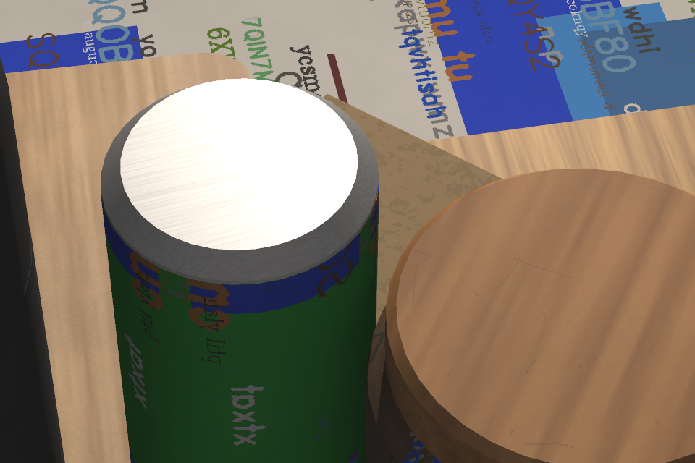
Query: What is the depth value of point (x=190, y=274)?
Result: 41.6 cm
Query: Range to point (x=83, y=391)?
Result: 56.2 cm
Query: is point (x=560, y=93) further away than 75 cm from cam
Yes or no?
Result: Yes
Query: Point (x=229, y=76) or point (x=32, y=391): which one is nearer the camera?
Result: Point (x=32, y=391)
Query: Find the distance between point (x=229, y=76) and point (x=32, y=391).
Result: 24.7 cm
